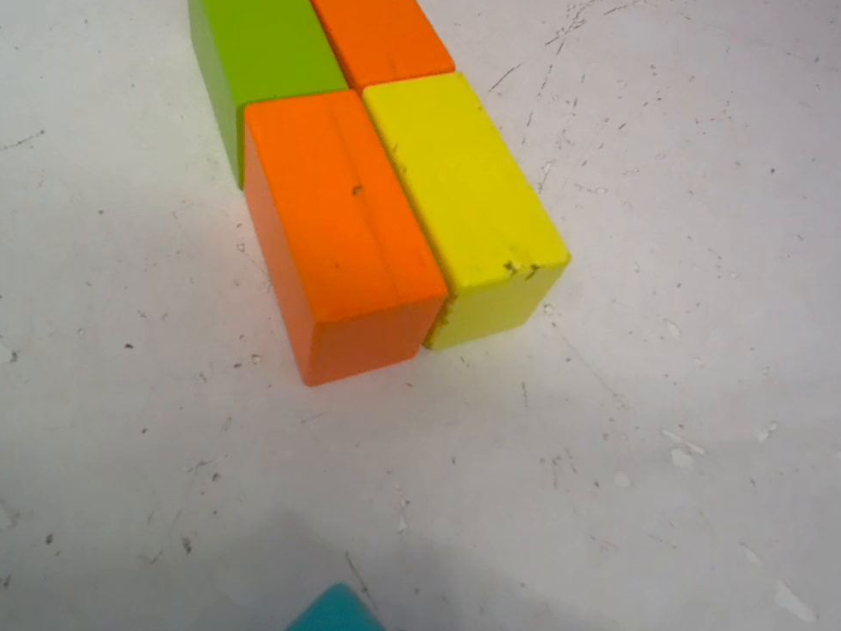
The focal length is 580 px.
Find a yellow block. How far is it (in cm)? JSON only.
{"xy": [491, 232], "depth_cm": 13.3}
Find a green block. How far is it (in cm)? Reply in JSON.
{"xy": [256, 30], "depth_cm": 15.4}
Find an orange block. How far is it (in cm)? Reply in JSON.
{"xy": [388, 44], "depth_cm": 15.8}
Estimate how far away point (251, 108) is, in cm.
14.0
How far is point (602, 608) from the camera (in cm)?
12.8
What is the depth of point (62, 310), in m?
0.143
